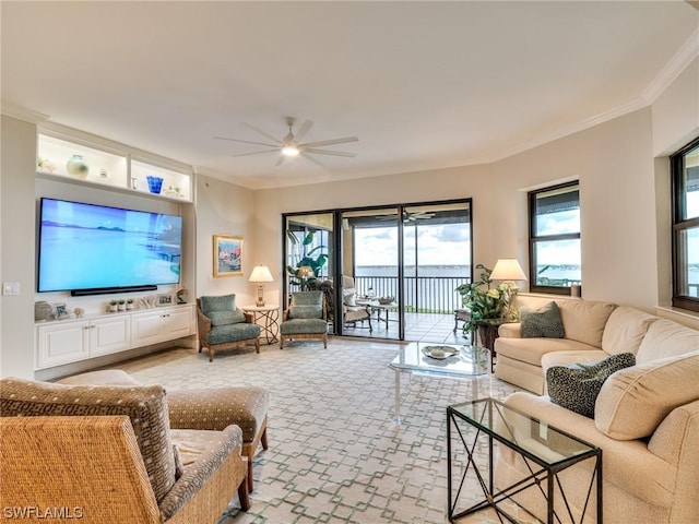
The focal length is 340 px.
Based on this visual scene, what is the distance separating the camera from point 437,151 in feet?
15.5

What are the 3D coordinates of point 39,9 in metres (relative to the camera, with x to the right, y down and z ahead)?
(-1.85, -1.51, 2.03)

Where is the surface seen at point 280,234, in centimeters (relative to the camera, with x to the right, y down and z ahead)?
(-130, -52, 636)

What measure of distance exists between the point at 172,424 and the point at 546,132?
470 cm

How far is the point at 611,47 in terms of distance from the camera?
2447mm

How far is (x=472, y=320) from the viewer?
4387 mm

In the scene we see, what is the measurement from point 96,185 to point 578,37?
16.5 feet

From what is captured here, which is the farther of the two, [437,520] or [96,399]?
[437,520]

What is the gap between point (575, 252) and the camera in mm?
4145

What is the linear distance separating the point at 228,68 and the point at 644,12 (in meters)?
2.83

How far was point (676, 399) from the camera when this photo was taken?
4.46ft

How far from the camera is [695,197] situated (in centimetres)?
284

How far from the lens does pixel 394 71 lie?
107 inches

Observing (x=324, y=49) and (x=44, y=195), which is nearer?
(x=324, y=49)

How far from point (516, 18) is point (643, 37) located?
1011 mm

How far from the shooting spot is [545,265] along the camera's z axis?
452 cm

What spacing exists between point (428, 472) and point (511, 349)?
191 centimetres

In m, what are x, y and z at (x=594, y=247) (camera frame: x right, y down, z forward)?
(2.68, -0.16, 3.72)

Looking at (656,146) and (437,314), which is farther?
(437,314)

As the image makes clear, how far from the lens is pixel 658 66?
106 inches

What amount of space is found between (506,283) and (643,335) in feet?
6.36

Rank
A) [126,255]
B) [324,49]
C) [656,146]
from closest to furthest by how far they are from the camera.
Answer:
[324,49] → [656,146] → [126,255]

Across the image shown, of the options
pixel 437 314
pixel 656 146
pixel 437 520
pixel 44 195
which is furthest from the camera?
pixel 437 314
